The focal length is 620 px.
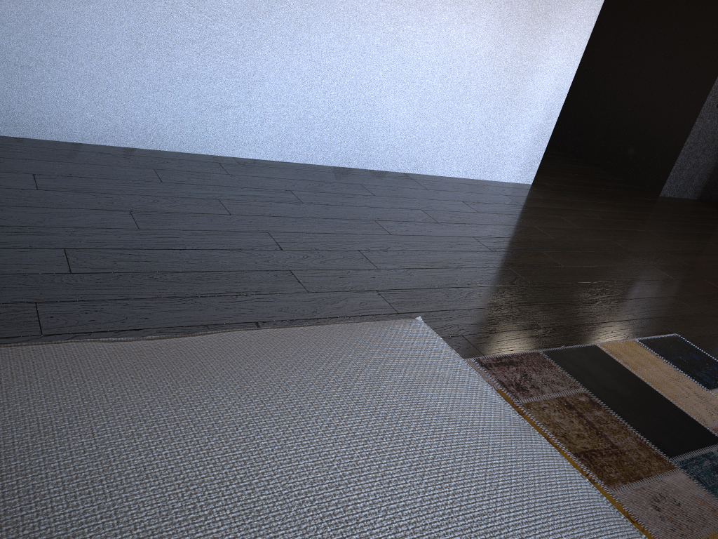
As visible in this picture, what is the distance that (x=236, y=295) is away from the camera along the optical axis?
1882mm

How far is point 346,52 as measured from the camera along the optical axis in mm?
3098

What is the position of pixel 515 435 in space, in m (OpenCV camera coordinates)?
(0.24, 0.25, 0.98)

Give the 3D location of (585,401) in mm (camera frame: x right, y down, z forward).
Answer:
(666, 377, 1831)

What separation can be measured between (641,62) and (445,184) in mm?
2691

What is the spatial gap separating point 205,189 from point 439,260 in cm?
102

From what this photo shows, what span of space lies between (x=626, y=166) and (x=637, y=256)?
7.40 feet

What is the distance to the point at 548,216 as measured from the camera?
362cm

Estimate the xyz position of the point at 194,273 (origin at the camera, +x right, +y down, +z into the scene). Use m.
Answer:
(-0.51, 0.00, 1.93)

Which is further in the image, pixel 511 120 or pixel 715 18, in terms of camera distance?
pixel 715 18

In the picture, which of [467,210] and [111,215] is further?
[467,210]

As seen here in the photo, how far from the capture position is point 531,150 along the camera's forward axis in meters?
4.08

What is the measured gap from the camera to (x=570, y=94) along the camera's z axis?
5.78 m

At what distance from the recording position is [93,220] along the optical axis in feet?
6.82

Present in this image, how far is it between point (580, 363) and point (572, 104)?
434 centimetres

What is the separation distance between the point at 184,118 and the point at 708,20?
4097 millimetres

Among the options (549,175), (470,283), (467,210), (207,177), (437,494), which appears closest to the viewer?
(437,494)

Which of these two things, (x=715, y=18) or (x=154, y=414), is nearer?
(x=154, y=414)

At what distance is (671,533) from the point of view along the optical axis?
1.41 m

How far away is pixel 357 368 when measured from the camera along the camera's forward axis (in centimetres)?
99

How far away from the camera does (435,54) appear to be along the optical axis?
3.35m

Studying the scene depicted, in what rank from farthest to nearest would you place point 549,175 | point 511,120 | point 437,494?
point 549,175 → point 511,120 → point 437,494

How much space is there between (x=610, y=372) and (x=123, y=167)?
2.03 m
